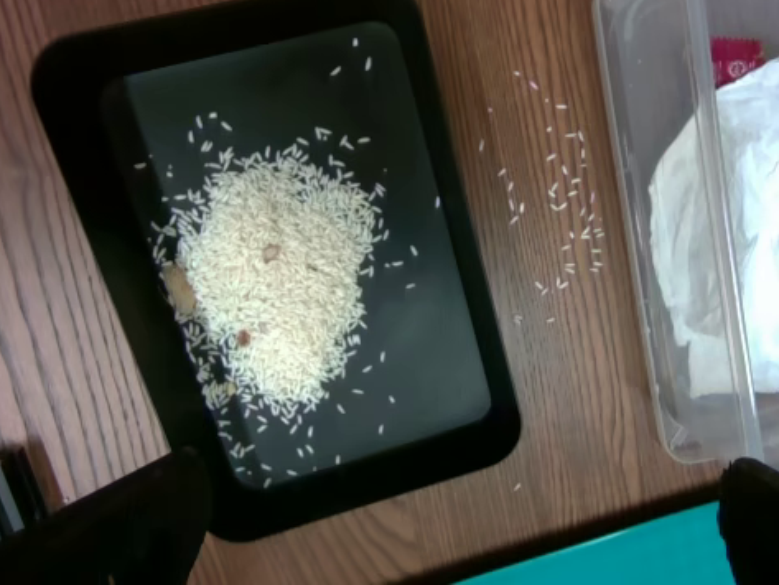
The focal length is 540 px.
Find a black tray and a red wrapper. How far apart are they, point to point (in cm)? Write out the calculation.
Black tray: at (237, 58), depth ≈ 29.1 cm
Red wrapper: at (738, 58), depth ≈ 29.2 cm
Difference across the image ≈ 27.4 cm
Depth difference = 29.2 - 29.1 = 0.1 cm
Distance = √(difference across the image² + depth difference²) = √(27.4² + 0.1²) = 27.4 cm
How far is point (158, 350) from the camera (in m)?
0.305
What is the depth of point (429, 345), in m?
0.334
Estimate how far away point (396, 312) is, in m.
0.326
